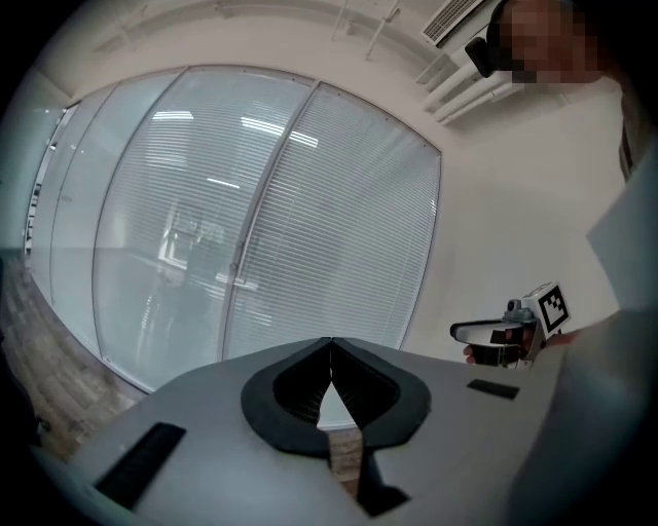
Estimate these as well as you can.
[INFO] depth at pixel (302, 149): 76 centimetres
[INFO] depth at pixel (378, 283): 93 centimetres
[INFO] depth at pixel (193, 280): 64 centimetres
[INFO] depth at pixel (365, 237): 89 centimetres
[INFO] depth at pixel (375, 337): 94 centimetres
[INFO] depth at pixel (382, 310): 94 centimetres
